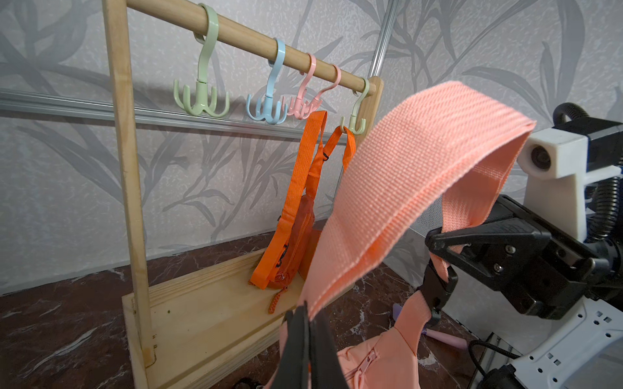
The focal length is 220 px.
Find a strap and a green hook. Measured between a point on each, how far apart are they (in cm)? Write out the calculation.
Strap: pixel (314, 126), depth ≈ 50.5 cm
Green hook: pixel (202, 106), depth ≈ 32.0 cm
Offset in the image plane ≈ 17.1 cm
Depth offset = 50.5 − 32.0 = 18.5 cm
Straight-line distance = √(offset in the image plane² + depth offset²) = √(17.1² + 18.5²) = 25.2 cm
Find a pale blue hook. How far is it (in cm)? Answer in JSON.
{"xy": [277, 119], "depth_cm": 39.1}
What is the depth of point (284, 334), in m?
0.114
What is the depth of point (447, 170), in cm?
6.6
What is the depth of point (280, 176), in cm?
87.1
